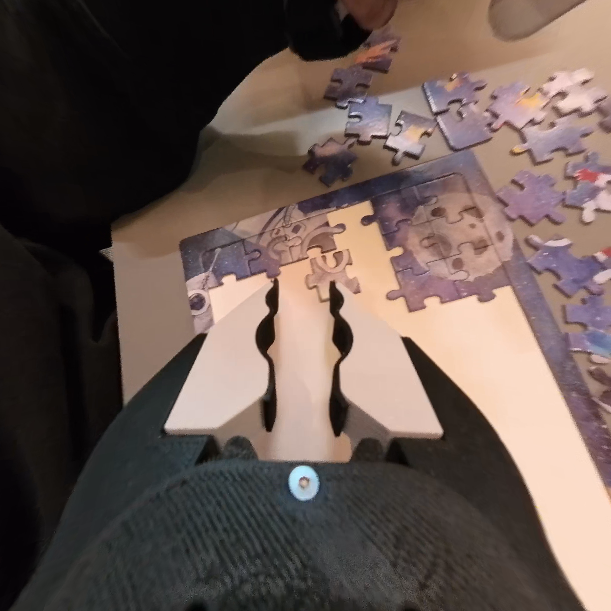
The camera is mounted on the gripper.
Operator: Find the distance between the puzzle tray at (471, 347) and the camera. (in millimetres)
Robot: ~153 mm
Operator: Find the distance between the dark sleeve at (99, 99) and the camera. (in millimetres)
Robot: ~142 mm
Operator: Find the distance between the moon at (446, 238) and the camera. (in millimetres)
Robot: ~167 mm
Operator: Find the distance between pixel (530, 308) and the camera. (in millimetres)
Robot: ~153 mm
